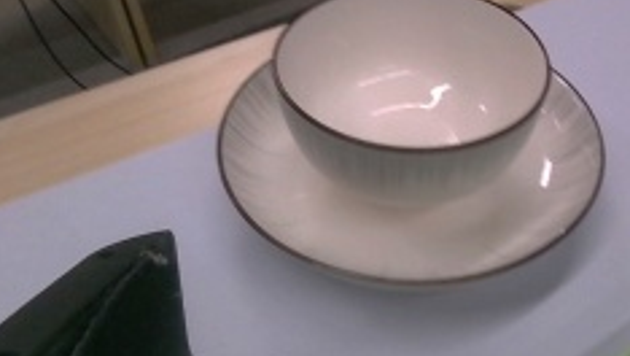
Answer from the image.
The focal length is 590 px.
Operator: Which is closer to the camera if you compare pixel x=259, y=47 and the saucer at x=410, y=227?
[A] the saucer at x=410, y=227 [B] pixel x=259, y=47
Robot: A
